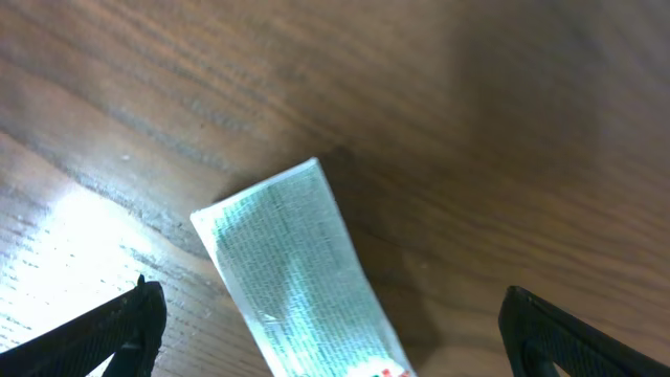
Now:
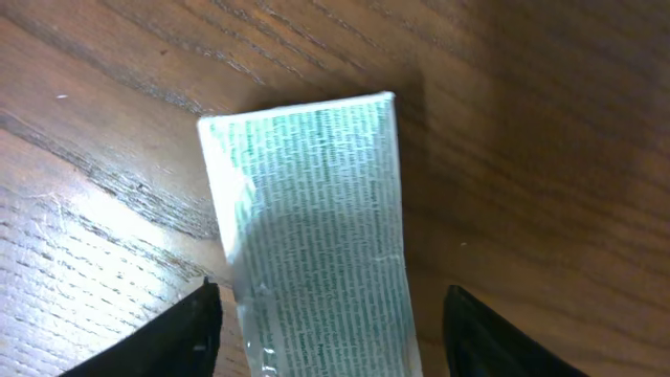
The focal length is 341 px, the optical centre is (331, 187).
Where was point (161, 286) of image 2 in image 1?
[192, 303]
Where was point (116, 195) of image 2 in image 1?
[161, 232]
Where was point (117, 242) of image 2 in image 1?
[159, 268]
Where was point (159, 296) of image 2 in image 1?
[190, 311]
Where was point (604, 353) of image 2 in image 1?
hidden
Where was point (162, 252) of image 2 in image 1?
[194, 276]
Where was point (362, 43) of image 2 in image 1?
[348, 120]
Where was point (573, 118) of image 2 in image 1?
[502, 172]
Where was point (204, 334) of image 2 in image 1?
on the gripper
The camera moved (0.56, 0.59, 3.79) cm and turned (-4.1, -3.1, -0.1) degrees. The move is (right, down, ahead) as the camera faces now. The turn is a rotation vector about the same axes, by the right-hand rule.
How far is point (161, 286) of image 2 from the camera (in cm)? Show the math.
In image 1: (192, 303)
Lens distortion: small
Corrected for the turn = (192, 303) rotated by (4.1, 3.1, 0.1) degrees = (216, 274)
Disparity in x = 216 - 161 = 55 px
Pixels from centre = 216 - 331 = -115 px
Depth = (focal length * move right - pixels from centre * move ahead) / disparity = (341 * 0.56 - (-115) * 3.79) / 55 = (190.96 - (-435.85)) / 55 = 626.81 / 55 = 11.4 cm
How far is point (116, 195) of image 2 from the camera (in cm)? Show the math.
In image 1: (161, 232)
Lens distortion: small
Corrected for the turn = (161, 232) rotated by (4.1, 3.1, 0.1) degrees = (184, 206)
Disparity in x = 184 - 116 = 68 px
Pixels from centre = 184 - 331 = -147 px
Depth = (focal length * move right - pixels from centre * move ahead) / disparity = (341 * 0.56 - (-147) * 3.79) / 68 = (190.96 - (-557.13)) / 68 = 748.09 / 68 = 11.0 cm
